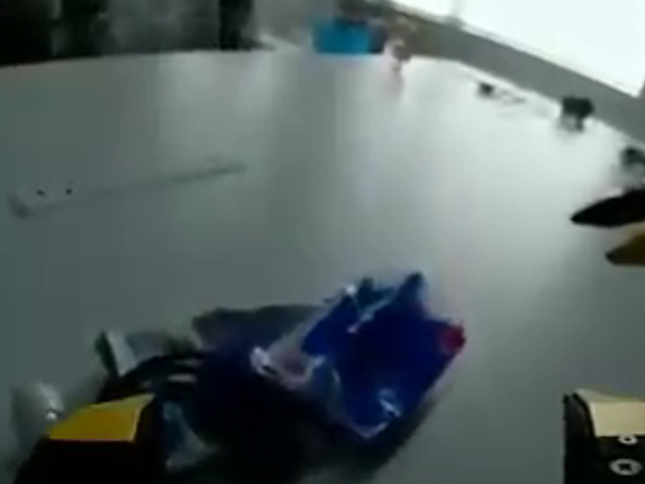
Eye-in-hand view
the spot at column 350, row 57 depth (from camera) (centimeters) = 144.2
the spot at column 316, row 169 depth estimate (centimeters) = 65.1
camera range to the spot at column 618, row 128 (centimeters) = 199.1
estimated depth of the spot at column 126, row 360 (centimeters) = 28.3
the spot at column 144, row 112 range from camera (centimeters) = 70.3
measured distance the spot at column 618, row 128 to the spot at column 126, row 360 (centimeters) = 240.0
